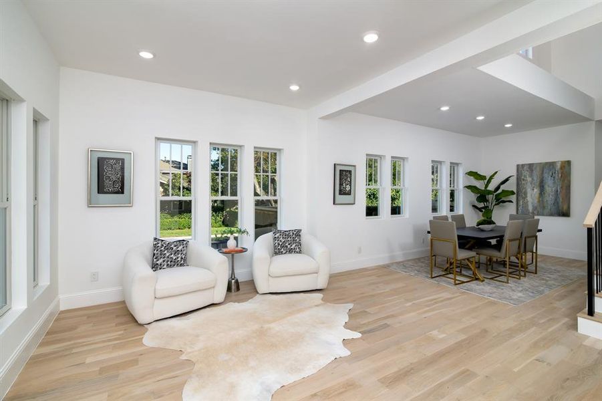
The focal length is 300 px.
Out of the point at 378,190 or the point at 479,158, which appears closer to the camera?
the point at 378,190

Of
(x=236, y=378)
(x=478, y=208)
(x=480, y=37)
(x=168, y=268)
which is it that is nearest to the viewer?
(x=236, y=378)

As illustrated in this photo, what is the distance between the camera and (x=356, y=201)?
18.3 ft

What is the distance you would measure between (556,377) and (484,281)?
2.61 meters

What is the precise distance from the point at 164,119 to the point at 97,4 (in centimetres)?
178

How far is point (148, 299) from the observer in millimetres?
3033

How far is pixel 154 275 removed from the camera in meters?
3.08

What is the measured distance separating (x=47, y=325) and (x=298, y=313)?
2.49 m

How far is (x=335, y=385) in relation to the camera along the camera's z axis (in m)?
2.12

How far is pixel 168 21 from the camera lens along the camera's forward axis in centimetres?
261

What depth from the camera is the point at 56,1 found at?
2.35 metres

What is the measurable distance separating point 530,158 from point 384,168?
3.71 metres

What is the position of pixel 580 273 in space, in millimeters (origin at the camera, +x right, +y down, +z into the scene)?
(4725, 1226, 5137)

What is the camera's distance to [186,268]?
3.62 m

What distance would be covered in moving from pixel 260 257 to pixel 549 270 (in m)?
5.11

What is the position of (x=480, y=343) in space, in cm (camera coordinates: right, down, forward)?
(161, 128, 273)

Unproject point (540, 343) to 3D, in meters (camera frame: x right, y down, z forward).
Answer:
(2.16, 1.28, 2.73)

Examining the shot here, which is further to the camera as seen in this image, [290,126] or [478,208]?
[478,208]

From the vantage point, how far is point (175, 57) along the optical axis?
3291 millimetres

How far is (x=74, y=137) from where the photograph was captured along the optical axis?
11.6ft

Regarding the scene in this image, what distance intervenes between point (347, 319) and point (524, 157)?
6443 mm

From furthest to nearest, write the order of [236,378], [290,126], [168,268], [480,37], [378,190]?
[378,190], [290,126], [168,268], [480,37], [236,378]

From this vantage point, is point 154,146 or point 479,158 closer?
point 154,146
